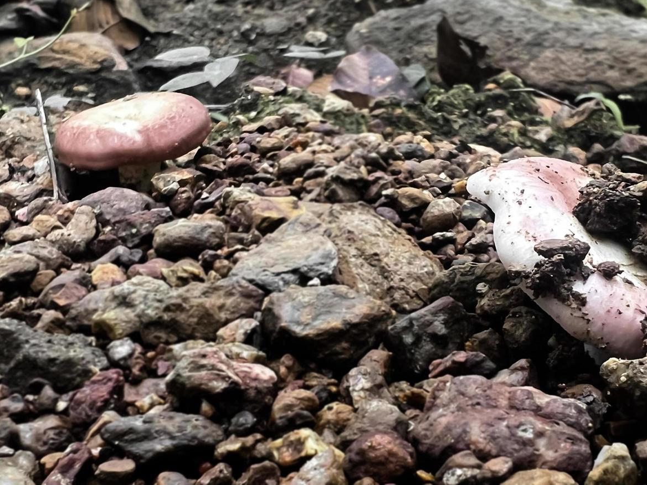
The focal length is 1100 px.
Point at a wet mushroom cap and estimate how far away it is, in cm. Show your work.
Position in the image: (133, 132)
Opposite edges: (56, 146), (209, 116)
Apparent size = √((209 - 56)² + (146 - 116)²) = 156 px
Physical size ≈ 5.5 cm
Distance from the camera = focal length × physical size / apparent size = 1100 × 5.5 / 156 = 38.8 cm
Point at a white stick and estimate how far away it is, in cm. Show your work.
Position in the image: (49, 147)
Opposite edges: (38, 89), (59, 199)
Apparent size = √((59 - 38)² + (199 - 89)²) = 112 px
Physical size ≈ 4.0 cm
Distance from the camera = focal length × physical size / apparent size = 1100 × 4.0 / 112 = 39.3 cm
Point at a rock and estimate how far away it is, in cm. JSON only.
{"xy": [580, 53], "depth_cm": 64.3}
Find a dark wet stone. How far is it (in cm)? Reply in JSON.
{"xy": [21, 354], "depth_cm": 34.2}
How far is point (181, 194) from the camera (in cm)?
40.3
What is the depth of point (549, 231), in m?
0.334
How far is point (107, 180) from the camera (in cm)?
39.3
